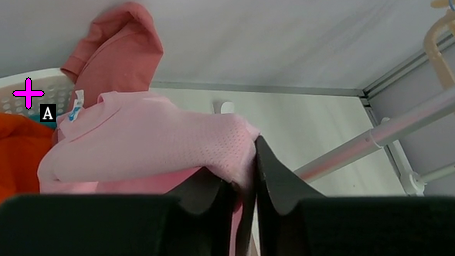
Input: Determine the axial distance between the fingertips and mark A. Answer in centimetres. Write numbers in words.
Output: Fifteen centimetres
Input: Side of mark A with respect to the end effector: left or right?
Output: Left
